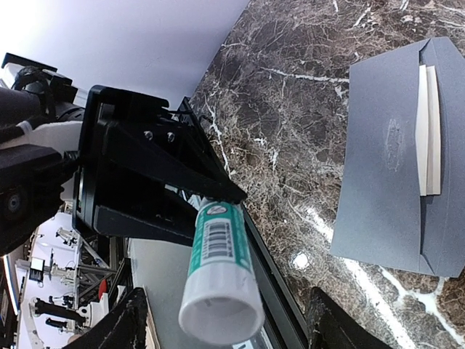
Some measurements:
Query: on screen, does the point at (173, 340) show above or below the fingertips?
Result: below
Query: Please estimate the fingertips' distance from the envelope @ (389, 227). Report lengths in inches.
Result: 6
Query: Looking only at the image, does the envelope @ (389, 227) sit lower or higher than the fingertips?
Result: higher
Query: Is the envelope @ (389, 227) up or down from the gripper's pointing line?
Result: down
